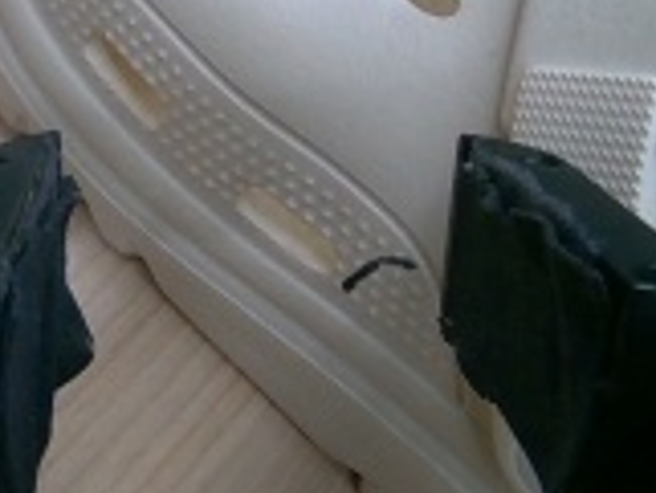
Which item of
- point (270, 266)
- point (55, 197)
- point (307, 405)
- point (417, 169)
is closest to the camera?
point (55, 197)

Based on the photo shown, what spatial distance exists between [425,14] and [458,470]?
0.224 feet

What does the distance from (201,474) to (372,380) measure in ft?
0.142

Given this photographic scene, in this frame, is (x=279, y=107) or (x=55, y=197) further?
(x=279, y=107)

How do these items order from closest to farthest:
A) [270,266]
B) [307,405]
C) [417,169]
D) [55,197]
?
[55,197] → [417,169] → [270,266] → [307,405]

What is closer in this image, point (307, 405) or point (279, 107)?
point (279, 107)

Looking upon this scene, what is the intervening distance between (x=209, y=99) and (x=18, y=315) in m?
0.054

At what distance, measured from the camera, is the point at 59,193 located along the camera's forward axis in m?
0.094

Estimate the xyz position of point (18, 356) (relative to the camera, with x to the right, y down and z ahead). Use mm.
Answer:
(-28, 10, 76)

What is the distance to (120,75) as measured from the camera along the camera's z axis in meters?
0.134

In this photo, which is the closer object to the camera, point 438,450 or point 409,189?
point 409,189

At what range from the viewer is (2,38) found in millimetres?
147

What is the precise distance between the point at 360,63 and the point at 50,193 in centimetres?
4.4

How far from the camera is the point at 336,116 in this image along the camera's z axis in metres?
0.114

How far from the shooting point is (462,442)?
13.7 centimetres

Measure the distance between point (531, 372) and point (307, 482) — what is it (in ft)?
0.299

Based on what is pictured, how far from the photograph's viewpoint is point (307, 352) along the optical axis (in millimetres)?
142

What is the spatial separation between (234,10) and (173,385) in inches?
2.87

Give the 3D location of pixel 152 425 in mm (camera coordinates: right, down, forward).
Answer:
(-32, 33, 161)

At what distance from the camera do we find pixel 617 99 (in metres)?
0.103

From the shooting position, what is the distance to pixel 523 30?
0.114m

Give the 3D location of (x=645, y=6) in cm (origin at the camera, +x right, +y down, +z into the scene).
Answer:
(3.7, -2.9, 11.2)

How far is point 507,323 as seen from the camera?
0.309 ft
